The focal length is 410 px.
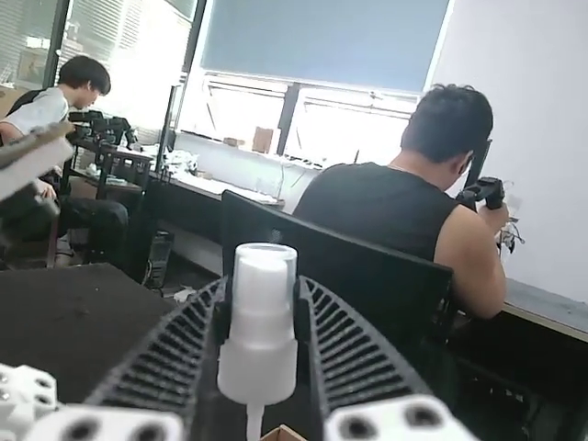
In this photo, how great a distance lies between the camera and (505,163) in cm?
221.3

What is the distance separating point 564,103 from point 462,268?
1.761 m

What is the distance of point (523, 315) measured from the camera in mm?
1351

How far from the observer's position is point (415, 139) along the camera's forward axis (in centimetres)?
92.6

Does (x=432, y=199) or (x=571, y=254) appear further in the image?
(x=571, y=254)

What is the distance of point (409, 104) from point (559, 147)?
85.1 centimetres

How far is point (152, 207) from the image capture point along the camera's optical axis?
236.1 centimetres

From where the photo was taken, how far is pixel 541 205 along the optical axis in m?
2.106

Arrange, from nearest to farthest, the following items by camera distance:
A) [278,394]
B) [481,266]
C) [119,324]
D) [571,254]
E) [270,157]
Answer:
[278,394], [119,324], [481,266], [571,254], [270,157]

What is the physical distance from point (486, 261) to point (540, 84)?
1773 mm

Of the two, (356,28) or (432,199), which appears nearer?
(432,199)

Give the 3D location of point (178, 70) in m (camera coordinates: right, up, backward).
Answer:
(-1.039, 1.279, -3.531)

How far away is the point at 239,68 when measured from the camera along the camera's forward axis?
10.563 ft

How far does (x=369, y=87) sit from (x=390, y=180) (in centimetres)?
195.9

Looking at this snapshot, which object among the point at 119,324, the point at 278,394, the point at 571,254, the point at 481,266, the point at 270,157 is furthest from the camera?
the point at 270,157

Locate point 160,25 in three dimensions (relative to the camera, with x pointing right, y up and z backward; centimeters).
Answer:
(-113.0, 157.2, -334.1)

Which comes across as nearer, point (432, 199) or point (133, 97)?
point (432, 199)

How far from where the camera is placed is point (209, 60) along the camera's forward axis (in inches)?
133.53

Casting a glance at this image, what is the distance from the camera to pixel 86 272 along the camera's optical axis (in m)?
0.670

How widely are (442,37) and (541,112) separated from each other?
0.704 metres

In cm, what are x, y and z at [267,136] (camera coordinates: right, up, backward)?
(-24.0, 61.0, -298.7)

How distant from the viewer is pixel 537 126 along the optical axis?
2.146m

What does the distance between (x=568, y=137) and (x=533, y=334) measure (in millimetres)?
1183
